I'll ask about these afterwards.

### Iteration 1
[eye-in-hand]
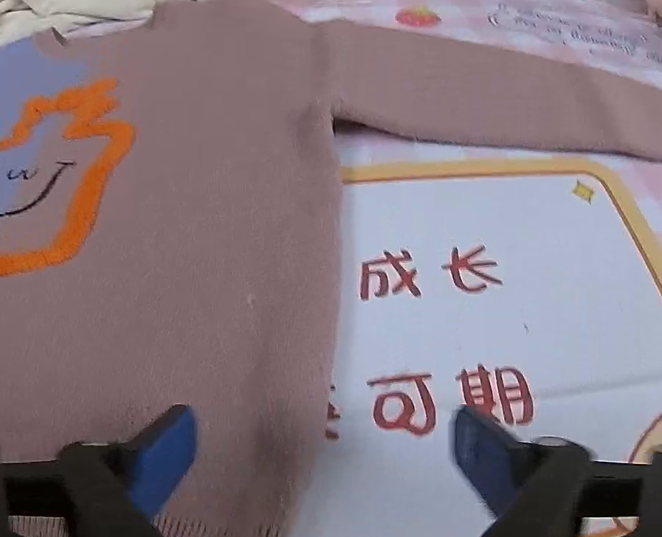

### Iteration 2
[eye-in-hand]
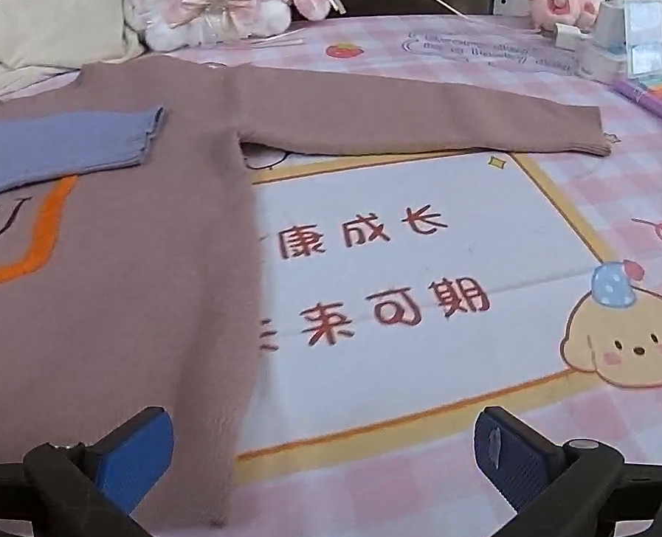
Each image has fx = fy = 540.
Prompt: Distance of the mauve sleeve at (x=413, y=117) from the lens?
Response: Approx. 41.4 cm

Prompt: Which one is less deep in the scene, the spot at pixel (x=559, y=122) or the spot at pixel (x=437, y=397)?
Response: The spot at pixel (x=437, y=397)

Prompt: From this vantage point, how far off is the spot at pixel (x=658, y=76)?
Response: Approx. 48.3 cm

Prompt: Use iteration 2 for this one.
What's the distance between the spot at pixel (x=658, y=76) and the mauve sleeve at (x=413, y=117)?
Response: Approx. 30.3 cm

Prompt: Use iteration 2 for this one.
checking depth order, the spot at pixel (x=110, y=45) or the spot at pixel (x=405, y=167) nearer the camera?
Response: The spot at pixel (x=405, y=167)

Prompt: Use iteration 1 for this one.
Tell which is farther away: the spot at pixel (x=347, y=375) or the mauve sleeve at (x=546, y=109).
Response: The mauve sleeve at (x=546, y=109)

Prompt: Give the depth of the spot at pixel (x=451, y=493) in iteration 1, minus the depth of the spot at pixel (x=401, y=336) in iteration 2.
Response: -8.9 cm

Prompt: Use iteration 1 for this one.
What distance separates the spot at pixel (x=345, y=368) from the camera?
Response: Approx. 21.1 cm

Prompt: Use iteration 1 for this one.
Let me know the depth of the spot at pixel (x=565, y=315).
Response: Approx. 22.3 cm

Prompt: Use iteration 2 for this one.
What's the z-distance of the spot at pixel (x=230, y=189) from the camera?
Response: Approx. 34.1 cm

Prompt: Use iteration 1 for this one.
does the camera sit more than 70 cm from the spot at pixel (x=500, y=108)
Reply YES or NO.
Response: NO

